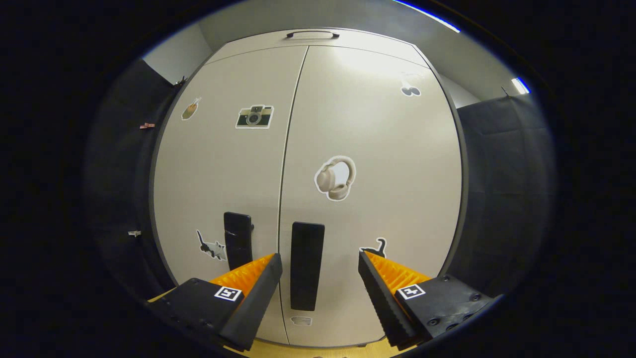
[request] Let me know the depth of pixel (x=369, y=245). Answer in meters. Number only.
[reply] 0.169
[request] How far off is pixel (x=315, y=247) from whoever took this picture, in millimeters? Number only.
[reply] 140
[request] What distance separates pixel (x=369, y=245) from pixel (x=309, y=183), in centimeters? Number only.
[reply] 10.9
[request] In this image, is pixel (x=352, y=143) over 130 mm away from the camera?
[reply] yes
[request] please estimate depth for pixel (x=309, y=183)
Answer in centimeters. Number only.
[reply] 17.1
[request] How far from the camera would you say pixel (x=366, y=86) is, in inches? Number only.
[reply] 6.9
